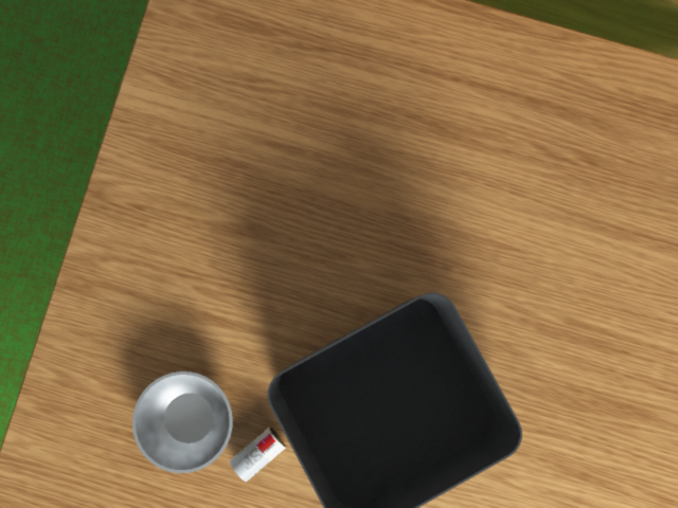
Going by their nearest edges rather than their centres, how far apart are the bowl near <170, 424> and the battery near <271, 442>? 1.6 centimeters.
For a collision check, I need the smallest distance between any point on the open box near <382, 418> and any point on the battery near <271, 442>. 1.7 centimeters.
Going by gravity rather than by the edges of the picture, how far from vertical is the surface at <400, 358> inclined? 90°.
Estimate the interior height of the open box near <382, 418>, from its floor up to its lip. 10.5 centimeters.
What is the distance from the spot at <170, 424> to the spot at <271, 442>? 10.6 centimeters.
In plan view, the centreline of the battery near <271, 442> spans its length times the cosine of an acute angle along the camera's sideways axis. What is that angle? 40°.
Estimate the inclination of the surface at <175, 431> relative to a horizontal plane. 1°.
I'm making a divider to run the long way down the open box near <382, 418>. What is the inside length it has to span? 17.7 centimeters.
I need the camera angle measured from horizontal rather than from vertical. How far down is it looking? 85°.
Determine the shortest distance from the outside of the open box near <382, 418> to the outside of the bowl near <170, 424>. 4.4 centimeters.
